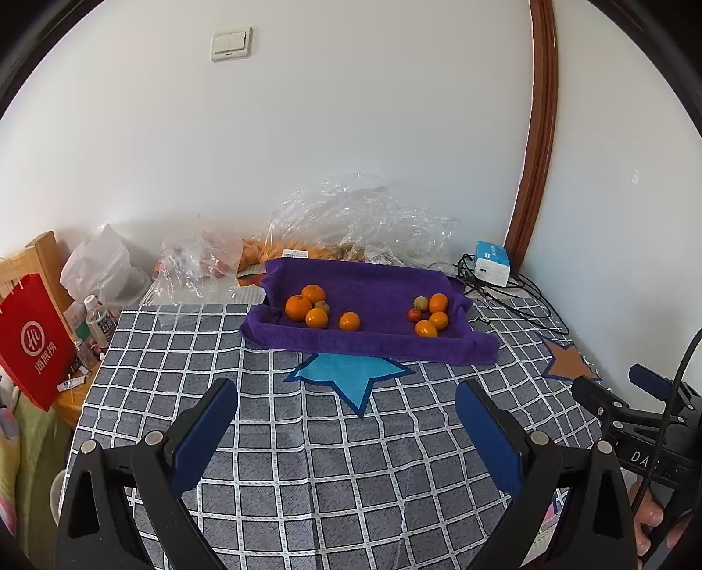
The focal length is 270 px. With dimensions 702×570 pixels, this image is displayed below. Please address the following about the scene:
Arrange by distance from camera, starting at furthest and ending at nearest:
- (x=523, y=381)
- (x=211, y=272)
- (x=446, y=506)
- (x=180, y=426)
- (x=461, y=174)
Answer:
(x=461, y=174)
(x=211, y=272)
(x=523, y=381)
(x=446, y=506)
(x=180, y=426)

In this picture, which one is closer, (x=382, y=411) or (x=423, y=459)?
(x=423, y=459)

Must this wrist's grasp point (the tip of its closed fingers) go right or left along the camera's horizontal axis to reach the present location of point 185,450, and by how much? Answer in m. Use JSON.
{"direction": "left", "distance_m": 0.049}

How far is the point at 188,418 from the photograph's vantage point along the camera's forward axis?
0.242 feet

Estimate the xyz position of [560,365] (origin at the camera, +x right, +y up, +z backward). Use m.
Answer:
(0.394, -0.112, -0.372)

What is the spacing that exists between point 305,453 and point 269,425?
5.6 cm

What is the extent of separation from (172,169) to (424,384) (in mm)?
678

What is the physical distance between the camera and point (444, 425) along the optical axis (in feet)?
0.960

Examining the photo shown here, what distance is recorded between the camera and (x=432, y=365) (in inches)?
14.77

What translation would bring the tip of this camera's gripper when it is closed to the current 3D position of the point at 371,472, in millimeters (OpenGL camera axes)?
(27, -140, -112)

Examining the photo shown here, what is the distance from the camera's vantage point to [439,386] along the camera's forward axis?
13.56 inches

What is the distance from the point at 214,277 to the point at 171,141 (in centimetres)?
36.2

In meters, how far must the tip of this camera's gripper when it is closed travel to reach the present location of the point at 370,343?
0.242

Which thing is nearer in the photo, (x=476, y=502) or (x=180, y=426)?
(x=180, y=426)

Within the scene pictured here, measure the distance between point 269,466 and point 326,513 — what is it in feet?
0.250

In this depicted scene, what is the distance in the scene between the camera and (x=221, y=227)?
0.583m

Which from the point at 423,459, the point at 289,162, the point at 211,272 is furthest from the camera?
the point at 289,162

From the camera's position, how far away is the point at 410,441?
0.275m

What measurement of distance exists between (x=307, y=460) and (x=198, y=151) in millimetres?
626

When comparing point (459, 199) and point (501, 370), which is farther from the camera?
point (459, 199)

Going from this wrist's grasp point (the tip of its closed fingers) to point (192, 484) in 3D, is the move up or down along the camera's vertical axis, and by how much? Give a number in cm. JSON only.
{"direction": "down", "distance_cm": 2.2}

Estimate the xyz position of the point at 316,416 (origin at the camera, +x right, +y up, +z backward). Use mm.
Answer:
(-35, -130, -293)

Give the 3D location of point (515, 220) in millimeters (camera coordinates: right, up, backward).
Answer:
(502, 250, -663)

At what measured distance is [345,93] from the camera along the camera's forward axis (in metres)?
0.453

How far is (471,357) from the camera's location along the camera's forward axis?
37.5cm

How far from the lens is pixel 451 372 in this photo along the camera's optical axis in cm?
36.7

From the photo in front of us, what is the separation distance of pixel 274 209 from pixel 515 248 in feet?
2.262
